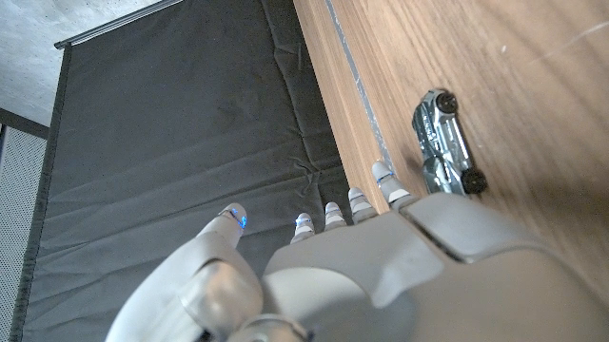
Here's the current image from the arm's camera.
what depth is the small silver toy car at (445, 142) at
No need to be exact.
13 centimeters
How far away from the viewer does pixel (239, 176) sit? No need to be exact.
56 centimeters
How far into the scene is pixel (50, 55), counting from the camera? No need to be exact.
81 centimeters
Which is more close to camera, pixel (439, 107) or pixel (346, 161)?
pixel (439, 107)
How far would I have to move to get from pixel (50, 55) to the small silver toy car at (445, 142) in a straight line? No need to be exact.
130 centimeters
